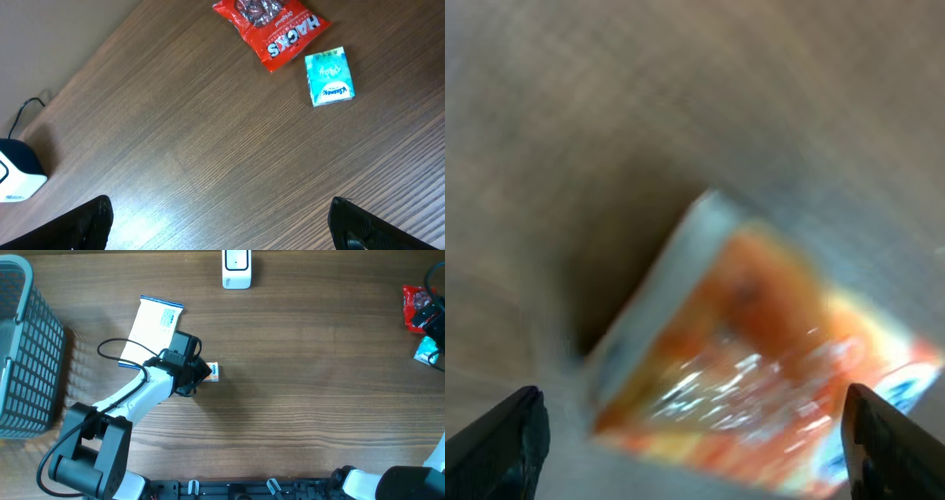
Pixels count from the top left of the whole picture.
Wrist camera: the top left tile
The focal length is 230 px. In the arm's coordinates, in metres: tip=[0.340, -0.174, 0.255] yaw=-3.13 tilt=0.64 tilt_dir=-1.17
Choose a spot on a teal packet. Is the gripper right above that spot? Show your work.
Teal packet: pixel (330, 75)
Where the gripper would land: (267, 172)
Error right in the picture ≈ 0.093 m
Error up in the picture ≈ 0.138 m
Picture right, in the arm's axes = (cos(yaw), sin(yaw)) = (cos(-3.13), sin(-3.13)) = (-1.000, -0.012)
Picture up, in the arm's axes = (-sin(yaw), cos(yaw)) = (0.012, -1.000)
Move = error right × picture right + error up × picture up = 0.093 × (-1.000, -0.012) + 0.138 × (0.012, -1.000) = (-0.091, -0.139) m
Target = tip + move = (0.340, -0.174) + (-0.091, -0.139) = (0.249, -0.313) m
Distance to move = √((-0.091)² + (-0.139)²) = 0.166 m
Lined up (within 0.02 m)? 0.166 ≥ 0.02, so no
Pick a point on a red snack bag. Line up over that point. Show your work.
Red snack bag: pixel (271, 28)
Where the gripper would land: (267, 172)
Error right in the picture ≈ 0.013 m
Error up in the picture ≈ 0.224 m
Picture right, in the arm's axes = (cos(yaw), sin(yaw)) = (cos(-3.13), sin(-3.13)) = (-1.000, -0.012)
Picture up, in the arm's axes = (-sin(yaw), cos(yaw)) = (0.012, -1.000)
Move = error right × picture right + error up × picture up = 0.013 × (-1.000, -0.012) + 0.224 × (0.012, -1.000) = (-0.010, -0.224) m
Target = tip + move = (0.340, -0.174) + (-0.010, -0.224) = (0.330, -0.398) m
Distance to move = √((-0.010)² + (-0.224)²) = 0.224 m
Lined up already (within 0.02 m)? 0.224 ≥ 0.02, so no
